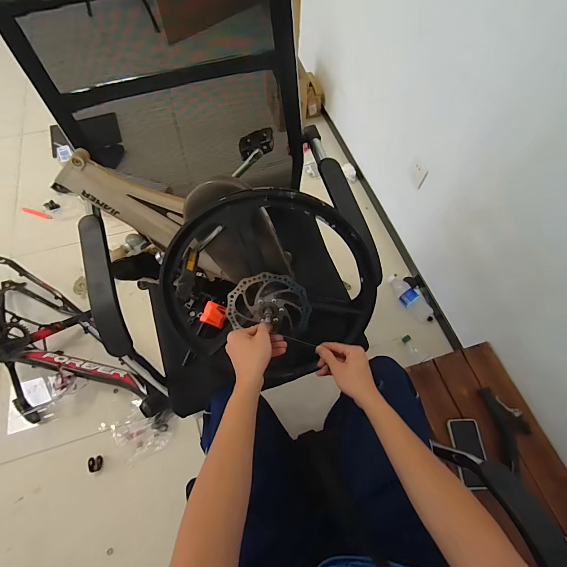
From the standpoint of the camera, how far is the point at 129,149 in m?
1.634

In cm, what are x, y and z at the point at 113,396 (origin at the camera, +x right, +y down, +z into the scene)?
(-58.7, 39.2, 109.1)

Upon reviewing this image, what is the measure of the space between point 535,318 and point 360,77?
1105mm

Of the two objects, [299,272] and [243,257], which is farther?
[299,272]

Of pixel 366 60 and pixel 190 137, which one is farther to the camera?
pixel 190 137

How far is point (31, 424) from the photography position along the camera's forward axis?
3.533 ft

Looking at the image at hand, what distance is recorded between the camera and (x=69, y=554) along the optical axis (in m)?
0.898

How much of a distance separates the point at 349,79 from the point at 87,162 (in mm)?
1269

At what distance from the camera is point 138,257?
0.670 meters

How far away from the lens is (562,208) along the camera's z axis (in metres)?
0.690

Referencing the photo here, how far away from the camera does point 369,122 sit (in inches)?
52.00

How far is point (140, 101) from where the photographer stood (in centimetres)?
164.7

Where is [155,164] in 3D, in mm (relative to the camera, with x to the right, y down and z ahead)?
(-688, -638, 1693)

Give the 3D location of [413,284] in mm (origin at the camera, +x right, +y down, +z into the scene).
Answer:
(532, 6, 1292)

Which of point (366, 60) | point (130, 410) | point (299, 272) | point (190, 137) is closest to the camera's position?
point (299, 272)

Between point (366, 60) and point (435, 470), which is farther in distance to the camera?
point (366, 60)

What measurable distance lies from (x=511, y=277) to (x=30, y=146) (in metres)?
2.159

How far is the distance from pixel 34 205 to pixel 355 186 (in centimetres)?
160.2

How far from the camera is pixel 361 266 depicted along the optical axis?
0.589 metres

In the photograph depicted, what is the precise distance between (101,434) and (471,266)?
132.1 centimetres

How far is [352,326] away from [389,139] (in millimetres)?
905

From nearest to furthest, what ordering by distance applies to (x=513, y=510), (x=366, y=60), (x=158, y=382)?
(x=513, y=510), (x=158, y=382), (x=366, y=60)

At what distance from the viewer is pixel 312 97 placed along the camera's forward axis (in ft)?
5.452
